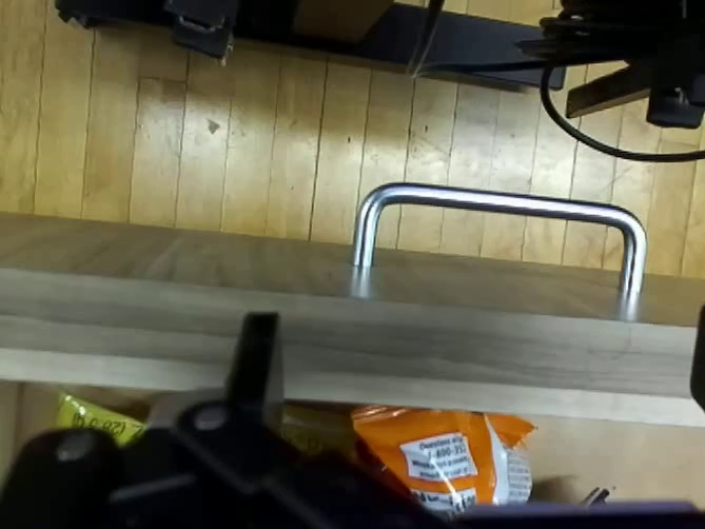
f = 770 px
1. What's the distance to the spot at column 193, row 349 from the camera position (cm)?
19.3
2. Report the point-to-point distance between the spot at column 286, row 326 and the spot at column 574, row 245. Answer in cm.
92.8
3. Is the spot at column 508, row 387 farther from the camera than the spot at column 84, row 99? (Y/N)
N
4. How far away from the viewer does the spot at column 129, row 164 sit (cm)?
97.6
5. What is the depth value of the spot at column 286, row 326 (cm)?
20.1
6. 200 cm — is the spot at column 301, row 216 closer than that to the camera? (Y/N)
Y
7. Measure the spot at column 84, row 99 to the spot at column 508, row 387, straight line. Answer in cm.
86.7
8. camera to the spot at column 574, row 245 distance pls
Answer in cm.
107.0
